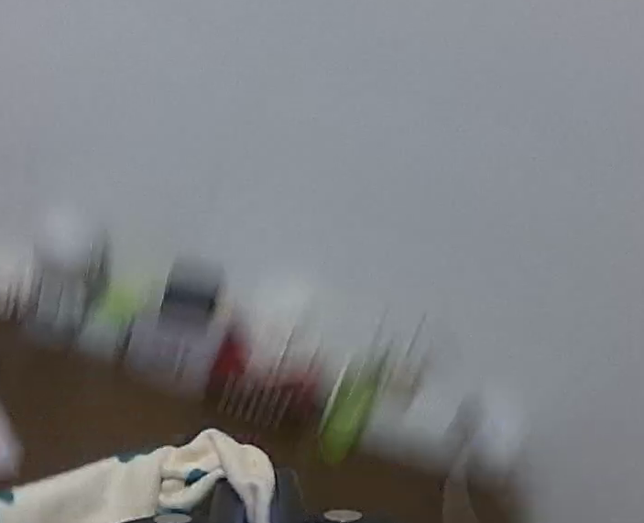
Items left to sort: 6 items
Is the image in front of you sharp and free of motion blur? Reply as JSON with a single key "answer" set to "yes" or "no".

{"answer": "no"}

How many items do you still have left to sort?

There are 6 items left to sort.

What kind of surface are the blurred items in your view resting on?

They are resting on a brown surface that looks like a tabletop, in front of a plain greyish wall.

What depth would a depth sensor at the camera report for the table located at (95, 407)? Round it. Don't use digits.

Sixty-four centimetres.

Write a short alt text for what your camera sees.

A blurry, tilted view of assorted items on a brown surface against a plain pale wall, with a cream spotted cloth in the foreground.

